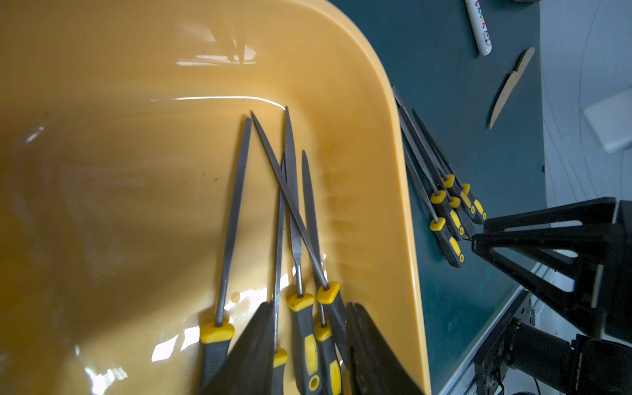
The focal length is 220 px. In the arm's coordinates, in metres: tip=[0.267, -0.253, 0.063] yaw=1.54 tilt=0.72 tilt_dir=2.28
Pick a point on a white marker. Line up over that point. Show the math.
White marker: at (479, 27)
Spot straight below the gripper: (271, 279)
Error right in the picture ≈ 0.262 m
Error up in the picture ≈ 0.233 m
Picture right, in the arm's axes = (cos(yaw), sin(yaw)) = (cos(1.54), sin(1.54)) = (0.031, 1.000)
Picture up, in the arm's axes = (-sin(yaw), cos(yaw)) = (-1.000, 0.031)
Move = error right · picture right + error up · picture up = 0.262 · (0.031, 1.000) + 0.233 · (-1.000, 0.031) = (-0.225, 0.269) m
Target = tip + move = (0.267, -0.253) + (-0.225, 0.269) = (0.042, 0.016) m
Length of the move = √((-0.225)² + 0.269²) = 0.351 m
Lined up before moving (within 0.02 m)? 0.351 ≥ 0.02, so no
